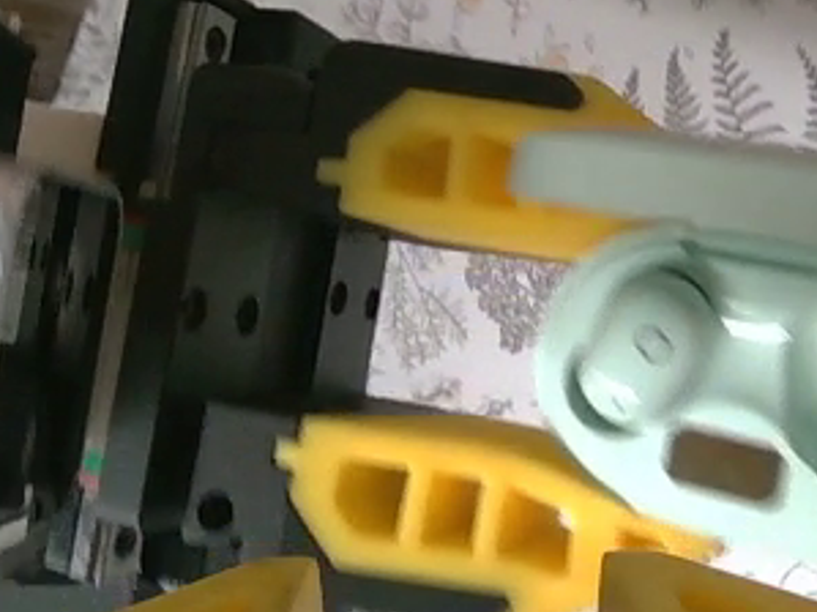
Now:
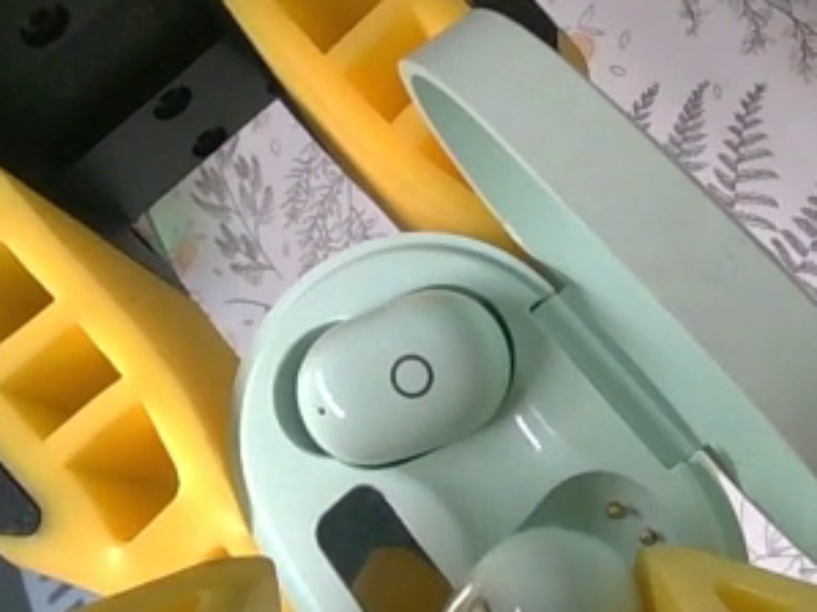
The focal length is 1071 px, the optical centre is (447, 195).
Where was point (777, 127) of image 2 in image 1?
[753, 61]
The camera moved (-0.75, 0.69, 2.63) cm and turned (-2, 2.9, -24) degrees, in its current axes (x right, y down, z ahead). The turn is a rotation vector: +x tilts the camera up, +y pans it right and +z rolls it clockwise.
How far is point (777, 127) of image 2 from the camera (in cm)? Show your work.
In image 1: (753, 61)
Lens distortion: small
With the camera's turn undone = (753, 61) rotated by (2, -2.9, 24) degrees = (733, 150)
Shift in x = 733 − 777 = -44 px
Pixels from centre = 733 − 447 = 286 px
Depth = (focal length × move right − pixels from centre × move ahead) / shift = (1071 × (-0.75) − 286 × 2.63) / (-44) = (-803.25 − 752.18) / (-44) = -1555.43 / (-44) = 35.4 cm
